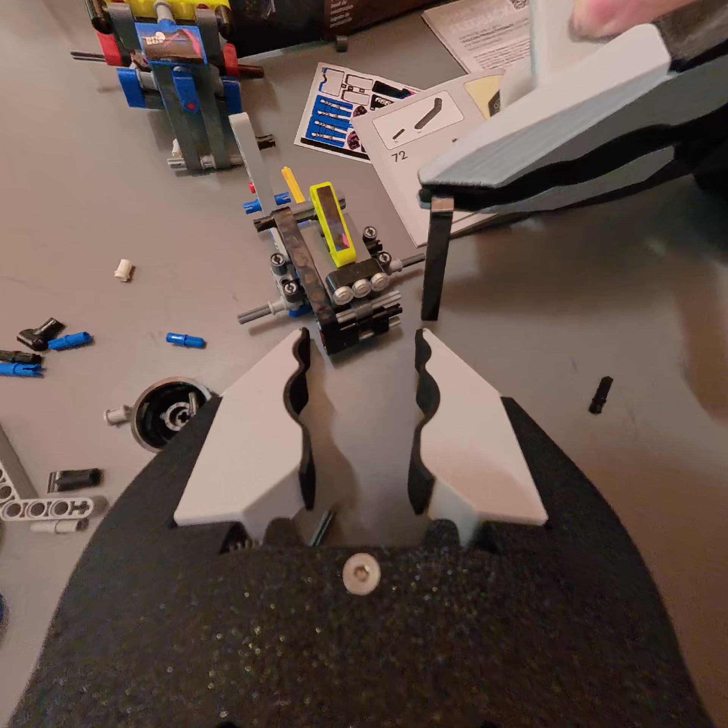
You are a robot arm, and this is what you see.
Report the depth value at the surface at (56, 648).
From where the picture was taken, the surface at (56, 648) is about 4.5 centimetres away.

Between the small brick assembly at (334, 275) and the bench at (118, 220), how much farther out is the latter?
With the small brick assembly at (334, 275) set to zero depth, the bench at (118, 220) sits at 3.9 centimetres.

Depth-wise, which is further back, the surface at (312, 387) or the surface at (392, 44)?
Checking the surface at (312, 387) against the surface at (392, 44), the farther from the camera turns out to be the surface at (392, 44).

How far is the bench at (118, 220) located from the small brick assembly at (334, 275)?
A straight line from the bench at (118, 220) to the small brick assembly at (334, 275) would be 13.2 centimetres long.

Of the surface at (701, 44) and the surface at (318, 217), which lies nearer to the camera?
From the camera's viewpoint, the closer of the surface at (701, 44) and the surface at (318, 217) is the surface at (701, 44).

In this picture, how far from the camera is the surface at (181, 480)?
By my estimate, the surface at (181, 480) is 6.9 centimetres from the camera.

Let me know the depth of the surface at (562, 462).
The surface at (562, 462) has a depth from the camera of 7.4 centimetres.

